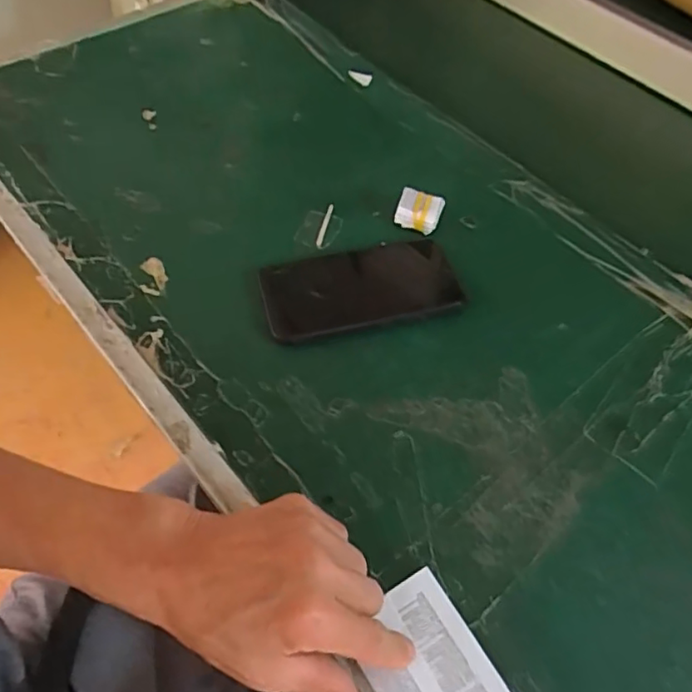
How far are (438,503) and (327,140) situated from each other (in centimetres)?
37.3

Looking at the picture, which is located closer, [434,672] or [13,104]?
[434,672]

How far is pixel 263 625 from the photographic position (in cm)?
28.5

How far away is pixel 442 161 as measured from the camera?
0.599 metres

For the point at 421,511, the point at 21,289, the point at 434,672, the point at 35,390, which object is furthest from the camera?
the point at 21,289

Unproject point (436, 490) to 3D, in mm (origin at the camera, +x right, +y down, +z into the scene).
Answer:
(61, 98, 396)

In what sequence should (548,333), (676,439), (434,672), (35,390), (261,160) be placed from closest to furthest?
(434,672) → (676,439) → (548,333) → (261,160) → (35,390)

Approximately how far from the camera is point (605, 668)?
1.128 ft

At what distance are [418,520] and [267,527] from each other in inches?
4.48

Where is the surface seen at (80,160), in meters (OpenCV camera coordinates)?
(-0.249, -0.174, 0.547)

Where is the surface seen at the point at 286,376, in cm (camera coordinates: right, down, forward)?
(-4.5, 2.3, 43.9)

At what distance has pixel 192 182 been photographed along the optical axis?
1.776 feet

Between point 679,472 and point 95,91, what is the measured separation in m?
0.643

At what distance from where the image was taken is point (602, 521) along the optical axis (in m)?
0.393

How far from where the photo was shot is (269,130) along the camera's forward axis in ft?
1.933

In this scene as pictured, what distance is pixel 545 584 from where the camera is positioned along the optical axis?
36.8cm

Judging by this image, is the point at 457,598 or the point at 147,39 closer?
the point at 457,598

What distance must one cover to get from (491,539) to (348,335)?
180mm

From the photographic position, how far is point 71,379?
1.226 meters

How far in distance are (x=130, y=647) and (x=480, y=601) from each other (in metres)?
0.264

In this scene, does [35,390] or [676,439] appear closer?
[676,439]

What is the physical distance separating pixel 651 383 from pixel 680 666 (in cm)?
19.6

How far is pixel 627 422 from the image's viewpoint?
0.434 m
